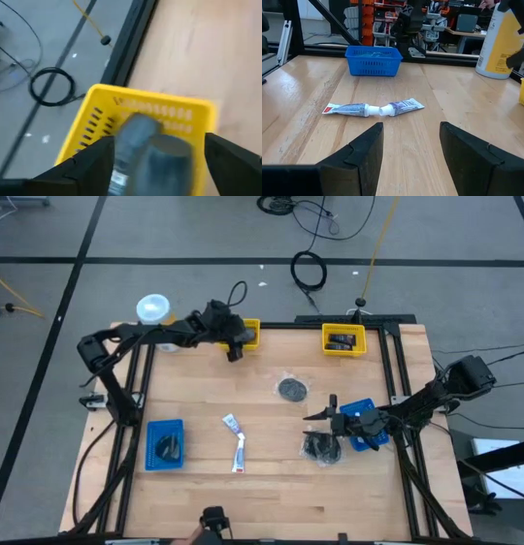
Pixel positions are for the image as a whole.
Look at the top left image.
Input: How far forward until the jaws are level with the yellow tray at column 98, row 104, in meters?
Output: roughly 0.067 meters
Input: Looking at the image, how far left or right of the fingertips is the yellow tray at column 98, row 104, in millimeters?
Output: left by 49 millimeters
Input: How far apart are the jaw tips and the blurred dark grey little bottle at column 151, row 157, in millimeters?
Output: roughly 19 millimeters
